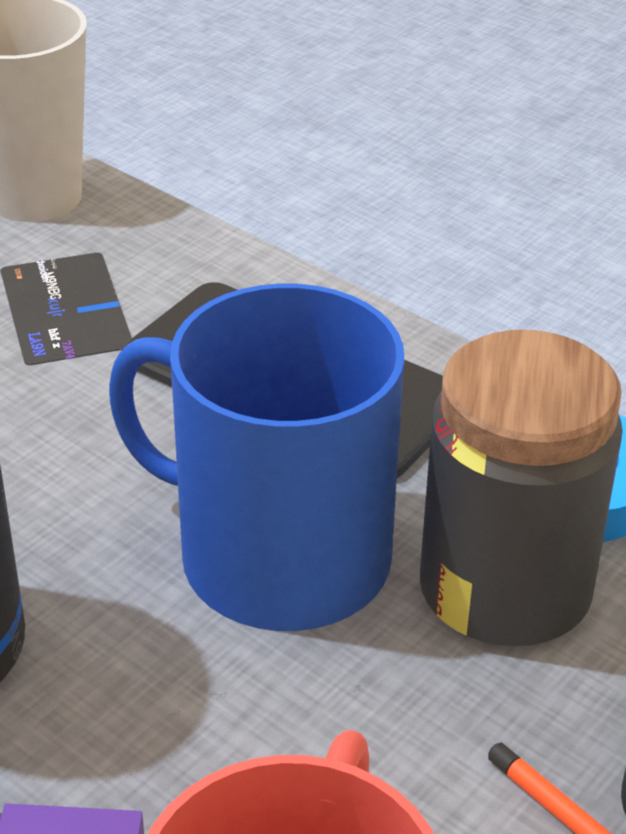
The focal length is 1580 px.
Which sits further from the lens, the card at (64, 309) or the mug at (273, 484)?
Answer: The card.
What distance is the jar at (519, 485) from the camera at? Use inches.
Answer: Roughly 22.3in.
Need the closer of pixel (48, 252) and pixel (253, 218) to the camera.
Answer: Pixel (48, 252).
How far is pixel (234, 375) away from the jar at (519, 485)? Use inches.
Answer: Roughly 5.6in.
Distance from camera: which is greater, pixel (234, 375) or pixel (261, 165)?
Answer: Pixel (261, 165).
